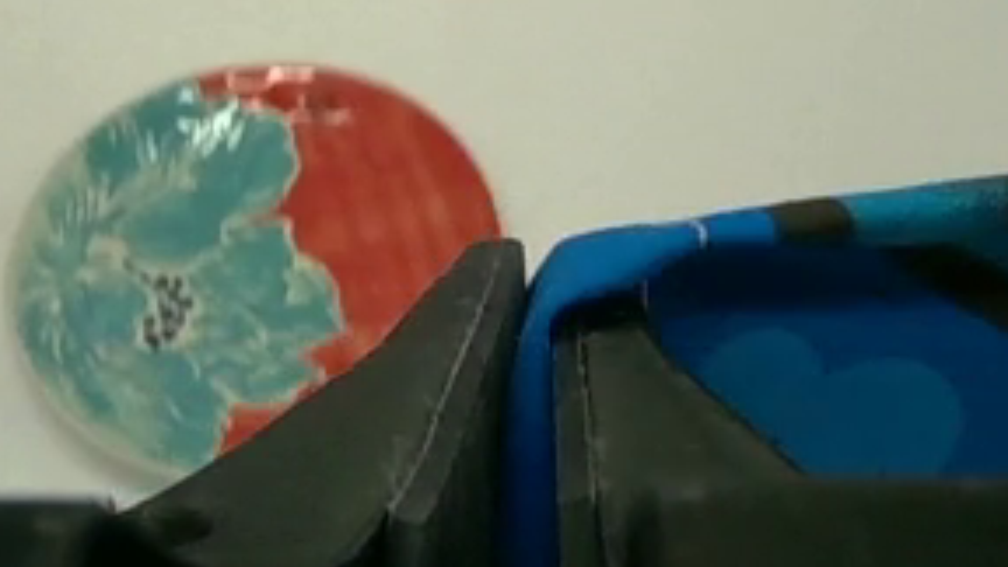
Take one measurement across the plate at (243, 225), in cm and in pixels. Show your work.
Physical size ≈ 20.9 cm
Edges: (35, 376), (420, 108)
Apparent size = √((420 − 35)² + (376 − 108)²) = 469 px
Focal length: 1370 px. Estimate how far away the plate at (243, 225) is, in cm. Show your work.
Depth = focal length × physical size ÷ apparent size = 1370 × 20.9 ÷ 469 = 61.1 cm
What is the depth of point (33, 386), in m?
0.580
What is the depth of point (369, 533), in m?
0.070
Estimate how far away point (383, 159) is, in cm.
64.9
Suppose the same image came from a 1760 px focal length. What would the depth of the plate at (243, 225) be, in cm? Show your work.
Depth = focal length × physical size ÷ apparent size = 1760 × 20.9 ÷ 469 = 78.4 cm
